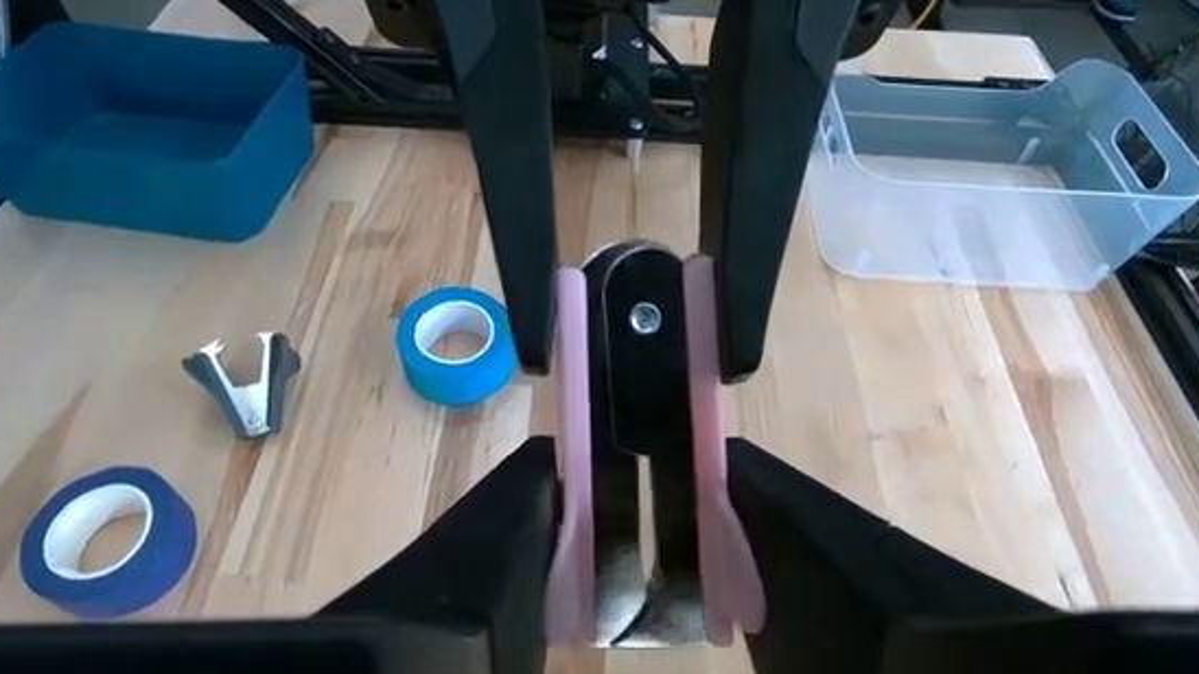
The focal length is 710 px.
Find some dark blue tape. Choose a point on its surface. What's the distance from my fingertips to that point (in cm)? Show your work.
Where the fingertips would meet: at (647, 464), depth ~ 10.9 cm
Dark blue tape: at (123, 591), depth ~ 29.5 cm
Ahead = object depth - fingertip depth = 29.5 - 10.9 = 18.6 cm
Right of the fingertips ~ -20.2 cm
Down from the fingertips ~ 8.6 cm
Straight-line distance = sqrt(ahead**2 + right**2 + down**2) = sqrt(18.6**2 + (-20.2)**2 + 8.6**2) = 28.8 cm
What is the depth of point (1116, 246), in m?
0.410
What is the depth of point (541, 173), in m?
0.091
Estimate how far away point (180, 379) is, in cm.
38.2
